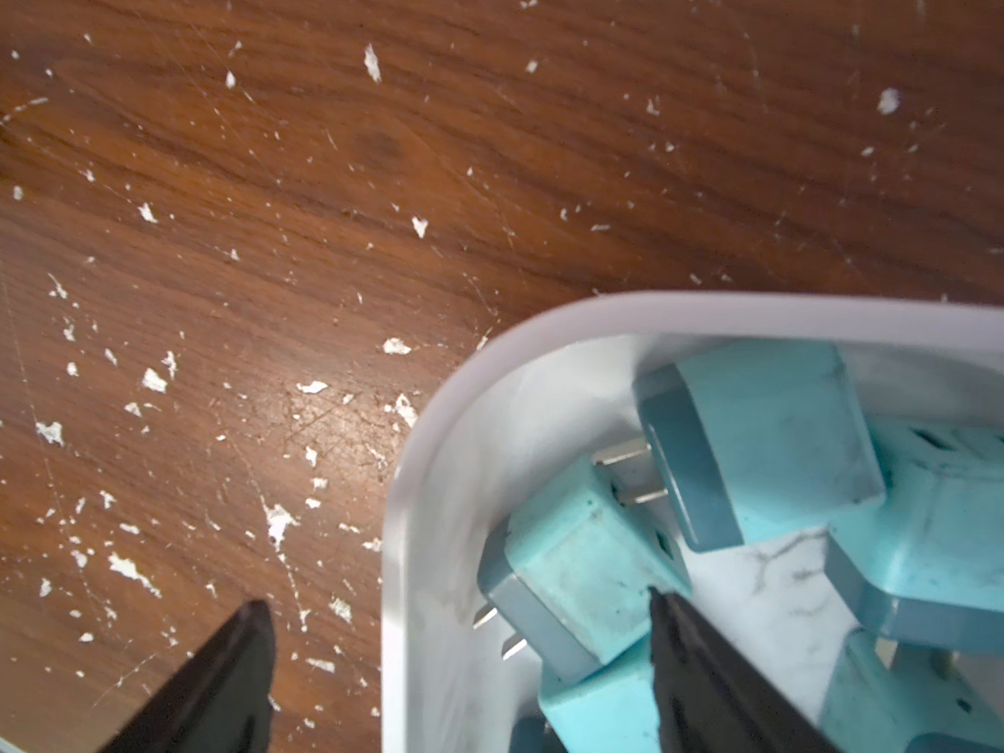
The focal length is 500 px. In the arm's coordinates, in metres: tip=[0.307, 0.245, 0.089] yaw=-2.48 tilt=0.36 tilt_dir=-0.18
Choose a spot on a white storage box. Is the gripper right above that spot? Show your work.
White storage box: at (559, 390)
Going straight down, the gripper lands at: (489, 466)
Gap right in the image ≈ 0.021 m
Gap up in the image ≈ 0.027 m
Image right, in the arm's axes = (cos(yaw), sin(yaw)) = (cos(-2.48), sin(-2.48)) = (-0.789, -0.614)
Image up, in the arm's axes = (-sin(yaw), cos(yaw)) = (0.614, -0.789)
Move = gap right × image right + gap up × image up = 0.021 × (-0.789, -0.614) + 0.027 × (0.614, -0.789) = (0.000, -0.034) m
Target = tip + move = (0.307, 0.245) + (0.000, -0.034) = (0.307, 0.211) m
Distance to move = √(0.000² + (-0.034)²) = 0.034 m
Lined up (within 0.02 m)? 0.034 ≥ 0.02, so no
